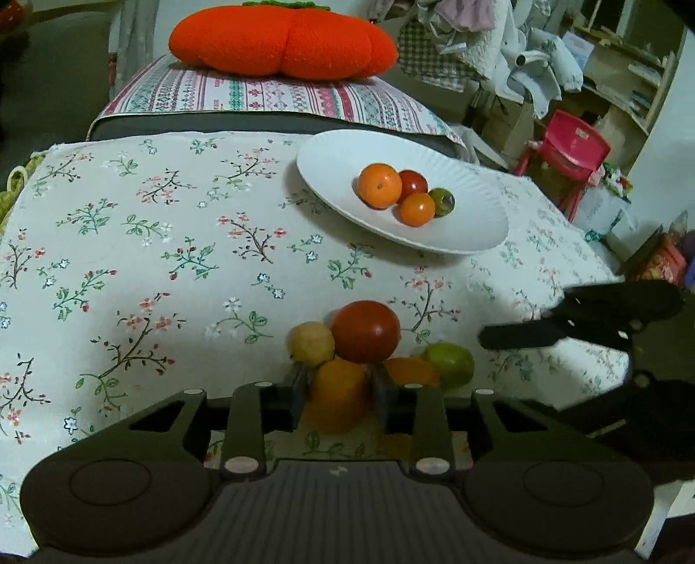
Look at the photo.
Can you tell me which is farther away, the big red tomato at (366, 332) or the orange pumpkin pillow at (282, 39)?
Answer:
the orange pumpkin pillow
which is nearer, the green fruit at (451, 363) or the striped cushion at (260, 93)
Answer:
the green fruit
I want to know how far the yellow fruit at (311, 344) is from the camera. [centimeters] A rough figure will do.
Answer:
~17 cm
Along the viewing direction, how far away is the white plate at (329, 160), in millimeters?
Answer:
~298 mm
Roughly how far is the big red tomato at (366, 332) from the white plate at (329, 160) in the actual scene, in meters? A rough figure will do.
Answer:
~0.20 m
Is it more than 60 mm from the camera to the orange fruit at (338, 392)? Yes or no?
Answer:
yes
